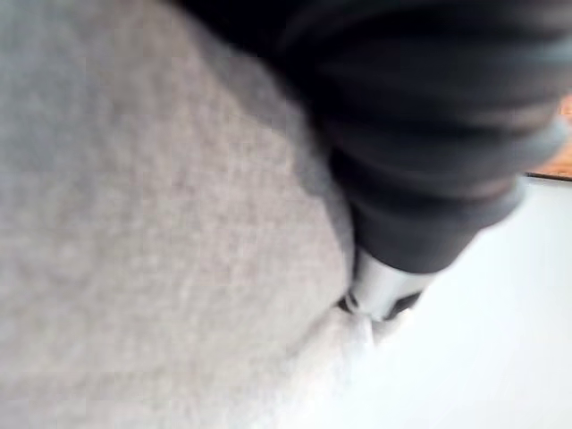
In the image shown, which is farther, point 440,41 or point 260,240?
point 260,240

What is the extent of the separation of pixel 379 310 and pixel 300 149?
63 mm

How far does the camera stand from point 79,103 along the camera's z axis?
1.84 inches

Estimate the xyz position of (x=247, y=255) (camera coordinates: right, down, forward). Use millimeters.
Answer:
(-12, 8, 68)

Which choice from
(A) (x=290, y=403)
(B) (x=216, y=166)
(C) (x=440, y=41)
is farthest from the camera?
(A) (x=290, y=403)

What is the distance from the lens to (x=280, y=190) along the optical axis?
0.226 ft

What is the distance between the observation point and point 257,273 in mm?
70

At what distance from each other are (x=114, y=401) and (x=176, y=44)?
75mm

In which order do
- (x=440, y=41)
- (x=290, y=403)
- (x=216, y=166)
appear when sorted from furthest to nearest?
(x=290, y=403)
(x=216, y=166)
(x=440, y=41)

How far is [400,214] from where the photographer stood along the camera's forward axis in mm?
65

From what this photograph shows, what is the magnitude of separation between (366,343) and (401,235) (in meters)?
0.054

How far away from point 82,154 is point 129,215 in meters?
0.013

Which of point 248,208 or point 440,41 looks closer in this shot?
point 440,41

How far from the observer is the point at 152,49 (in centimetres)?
4.8

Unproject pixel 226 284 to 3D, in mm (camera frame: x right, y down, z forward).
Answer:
(-16, 15, 67)

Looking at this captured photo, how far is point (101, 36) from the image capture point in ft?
0.149

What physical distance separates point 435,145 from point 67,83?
0.064 meters

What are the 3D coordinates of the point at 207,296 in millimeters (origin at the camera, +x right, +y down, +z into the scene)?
(-20, 18, 65)

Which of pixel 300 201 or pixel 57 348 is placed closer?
pixel 57 348

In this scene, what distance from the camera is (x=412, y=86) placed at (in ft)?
0.137

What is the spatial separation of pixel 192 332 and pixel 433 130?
6.8cm

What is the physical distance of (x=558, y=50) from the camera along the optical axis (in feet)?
0.121

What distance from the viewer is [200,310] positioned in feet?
0.212
